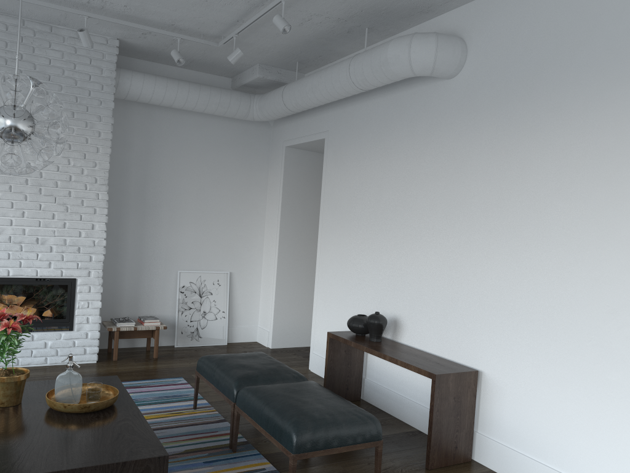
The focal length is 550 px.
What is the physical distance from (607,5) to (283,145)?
4080mm

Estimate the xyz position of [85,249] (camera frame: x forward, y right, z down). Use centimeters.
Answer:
(533, -224, 12)

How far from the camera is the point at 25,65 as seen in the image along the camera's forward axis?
5002mm

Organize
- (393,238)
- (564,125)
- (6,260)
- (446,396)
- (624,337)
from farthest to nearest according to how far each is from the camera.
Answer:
1. (6,260)
2. (393,238)
3. (446,396)
4. (564,125)
5. (624,337)

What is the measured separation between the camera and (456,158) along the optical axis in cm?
403

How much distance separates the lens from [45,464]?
92.6 inches

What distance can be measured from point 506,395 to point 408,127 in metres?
2.23

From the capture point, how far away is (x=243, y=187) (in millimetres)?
6743

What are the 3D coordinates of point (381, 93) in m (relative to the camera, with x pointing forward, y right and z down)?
(4.89, 0.60, -1.28)

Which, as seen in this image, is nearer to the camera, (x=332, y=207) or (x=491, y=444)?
(x=491, y=444)

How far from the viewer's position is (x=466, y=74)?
399cm

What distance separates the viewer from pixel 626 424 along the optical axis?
2850 millimetres

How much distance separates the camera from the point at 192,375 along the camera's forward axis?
5.23 m

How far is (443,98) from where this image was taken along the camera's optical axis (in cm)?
419

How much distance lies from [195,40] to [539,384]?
4.06m

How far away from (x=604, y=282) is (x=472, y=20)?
211 centimetres

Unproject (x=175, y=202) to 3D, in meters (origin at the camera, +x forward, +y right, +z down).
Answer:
(6.34, -1.62, -0.39)

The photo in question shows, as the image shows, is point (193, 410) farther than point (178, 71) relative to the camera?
No

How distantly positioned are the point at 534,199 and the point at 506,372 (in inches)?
44.5

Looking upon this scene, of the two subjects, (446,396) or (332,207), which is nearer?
(446,396)

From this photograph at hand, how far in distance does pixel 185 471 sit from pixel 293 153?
4183 millimetres

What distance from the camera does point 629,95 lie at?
292cm

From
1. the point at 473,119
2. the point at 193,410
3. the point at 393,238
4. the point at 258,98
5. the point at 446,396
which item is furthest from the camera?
the point at 258,98
